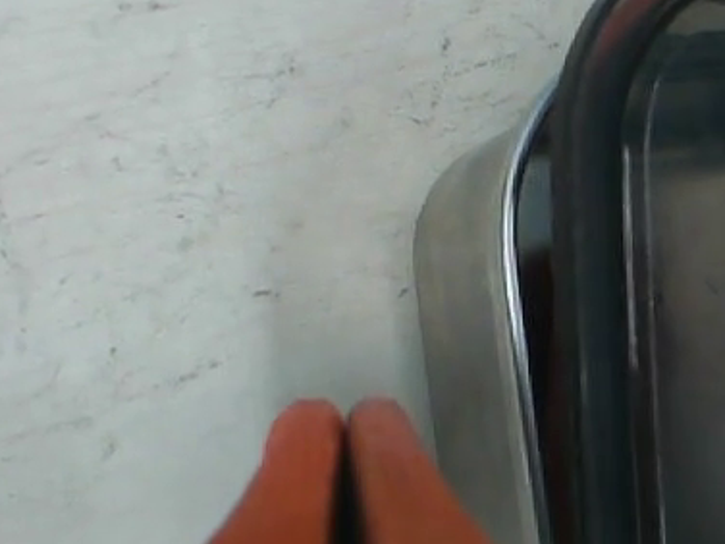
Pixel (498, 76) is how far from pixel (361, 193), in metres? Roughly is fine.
I'd say 0.05 m.
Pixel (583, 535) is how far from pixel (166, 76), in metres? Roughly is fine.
I'd say 0.12 m.
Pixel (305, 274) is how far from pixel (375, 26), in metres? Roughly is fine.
I'd say 0.06 m.
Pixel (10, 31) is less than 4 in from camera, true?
No.
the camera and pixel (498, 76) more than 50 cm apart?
No.
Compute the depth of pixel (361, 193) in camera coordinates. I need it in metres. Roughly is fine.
Its depth is about 0.22 m.
